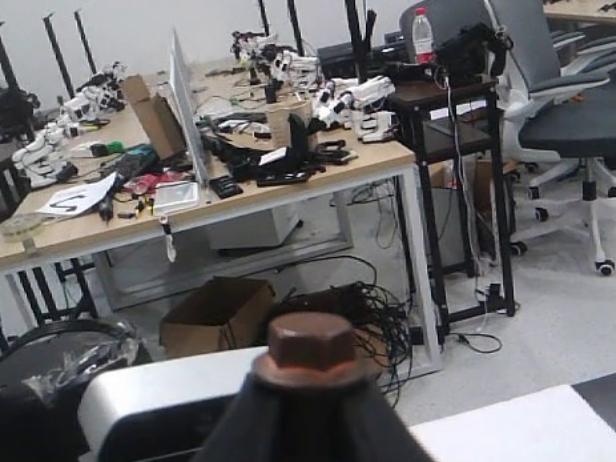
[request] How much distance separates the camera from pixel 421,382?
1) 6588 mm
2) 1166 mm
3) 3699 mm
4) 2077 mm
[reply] 4)
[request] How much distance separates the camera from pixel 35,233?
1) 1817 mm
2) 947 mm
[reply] 1)
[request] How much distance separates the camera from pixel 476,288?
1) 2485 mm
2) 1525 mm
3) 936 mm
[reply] 1)
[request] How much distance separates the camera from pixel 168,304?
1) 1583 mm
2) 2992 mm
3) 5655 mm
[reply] 2)
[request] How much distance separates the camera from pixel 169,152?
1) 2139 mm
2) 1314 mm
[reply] 1)
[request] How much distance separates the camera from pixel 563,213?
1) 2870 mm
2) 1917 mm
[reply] 1)
